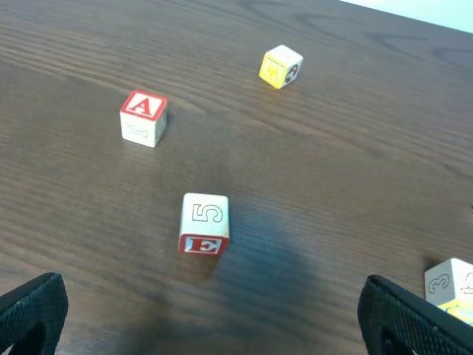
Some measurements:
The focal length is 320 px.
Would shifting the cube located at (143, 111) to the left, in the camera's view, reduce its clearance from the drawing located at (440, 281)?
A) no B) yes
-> A
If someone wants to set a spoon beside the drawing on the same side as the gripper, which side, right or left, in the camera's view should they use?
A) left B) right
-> A
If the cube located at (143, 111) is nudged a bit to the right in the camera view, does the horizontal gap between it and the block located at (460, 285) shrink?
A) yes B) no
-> A
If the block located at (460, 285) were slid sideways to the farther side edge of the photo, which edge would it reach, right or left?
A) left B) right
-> A
